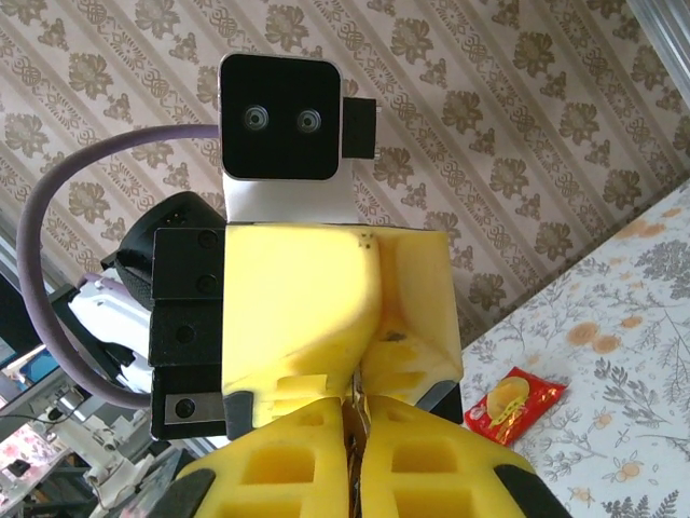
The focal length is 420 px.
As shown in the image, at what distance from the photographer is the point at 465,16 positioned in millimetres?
649

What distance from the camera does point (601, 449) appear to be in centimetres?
37.6

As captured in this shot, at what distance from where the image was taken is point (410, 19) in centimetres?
64.9

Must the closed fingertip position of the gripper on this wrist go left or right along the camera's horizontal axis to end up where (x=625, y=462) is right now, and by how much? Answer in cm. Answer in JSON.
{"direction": "right", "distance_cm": 23.4}

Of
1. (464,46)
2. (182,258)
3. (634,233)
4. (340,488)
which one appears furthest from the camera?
(464,46)

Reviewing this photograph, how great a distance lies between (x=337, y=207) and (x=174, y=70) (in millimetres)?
625

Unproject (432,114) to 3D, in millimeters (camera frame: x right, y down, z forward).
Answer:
(137, -232, 677)

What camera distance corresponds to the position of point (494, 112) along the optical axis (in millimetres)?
679

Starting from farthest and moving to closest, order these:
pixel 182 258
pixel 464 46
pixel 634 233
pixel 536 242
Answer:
1. pixel 536 242
2. pixel 464 46
3. pixel 634 233
4. pixel 182 258

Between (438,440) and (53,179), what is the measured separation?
0.521 feet

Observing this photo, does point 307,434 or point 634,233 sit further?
point 634,233

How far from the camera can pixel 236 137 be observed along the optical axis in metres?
0.145

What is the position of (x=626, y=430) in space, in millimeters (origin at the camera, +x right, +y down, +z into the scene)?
(251, 154, 375)

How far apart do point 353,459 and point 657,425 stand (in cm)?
39.9

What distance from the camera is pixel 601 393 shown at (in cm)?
42.4

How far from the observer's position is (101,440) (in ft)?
3.849

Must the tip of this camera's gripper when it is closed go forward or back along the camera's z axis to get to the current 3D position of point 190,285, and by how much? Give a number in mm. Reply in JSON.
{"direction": "forward", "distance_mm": 41}

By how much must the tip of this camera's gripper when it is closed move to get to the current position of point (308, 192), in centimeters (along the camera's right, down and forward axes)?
(-1.6, -6.0, 6.3)

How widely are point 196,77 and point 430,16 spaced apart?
37.7 centimetres

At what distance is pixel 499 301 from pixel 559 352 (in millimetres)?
227

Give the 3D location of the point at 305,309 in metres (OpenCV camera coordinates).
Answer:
(-0.007, 0.008, 0.071)

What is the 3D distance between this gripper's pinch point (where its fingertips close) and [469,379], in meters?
0.546

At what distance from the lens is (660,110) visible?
685mm

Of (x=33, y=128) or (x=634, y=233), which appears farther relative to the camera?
(x=33, y=128)

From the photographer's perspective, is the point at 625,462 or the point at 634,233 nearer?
the point at 625,462

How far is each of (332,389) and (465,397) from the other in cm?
53.6

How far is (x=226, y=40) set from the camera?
0.647m
